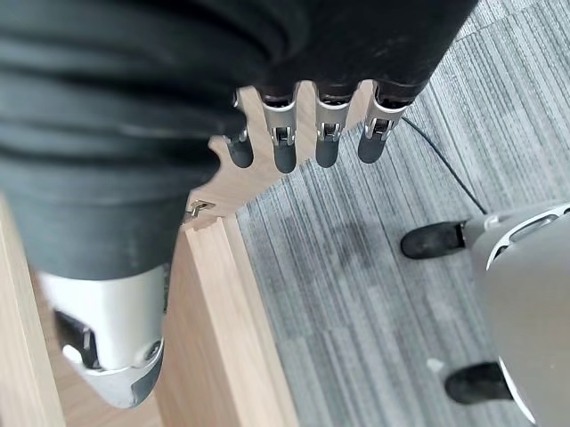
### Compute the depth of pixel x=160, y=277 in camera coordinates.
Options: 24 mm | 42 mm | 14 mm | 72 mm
72 mm

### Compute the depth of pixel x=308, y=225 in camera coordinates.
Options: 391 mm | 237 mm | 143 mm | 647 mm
647 mm

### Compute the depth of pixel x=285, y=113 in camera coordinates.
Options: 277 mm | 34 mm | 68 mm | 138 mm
138 mm

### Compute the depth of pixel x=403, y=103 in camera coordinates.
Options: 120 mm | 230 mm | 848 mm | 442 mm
120 mm

